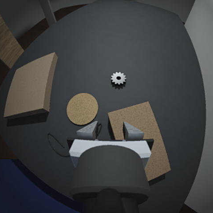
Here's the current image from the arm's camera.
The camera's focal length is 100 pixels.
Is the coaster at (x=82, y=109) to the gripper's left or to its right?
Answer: Confirmed: left.
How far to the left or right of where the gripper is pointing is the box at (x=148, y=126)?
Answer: Should be 8.3 cm to the right.
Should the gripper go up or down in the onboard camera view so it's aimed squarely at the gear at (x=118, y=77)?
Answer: Up, toward the gear at (x=118, y=77).
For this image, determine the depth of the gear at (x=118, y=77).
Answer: The gear at (x=118, y=77) sits about 28.0 cm away.
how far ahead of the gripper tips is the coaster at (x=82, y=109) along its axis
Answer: The coaster at (x=82, y=109) is 8.3 cm ahead.
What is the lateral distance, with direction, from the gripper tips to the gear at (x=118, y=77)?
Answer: Just about 2.3 cm to the right.
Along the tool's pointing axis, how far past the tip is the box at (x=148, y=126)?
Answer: About 2.7 cm, forward only.
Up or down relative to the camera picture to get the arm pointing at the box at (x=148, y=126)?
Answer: The gripper should go down.
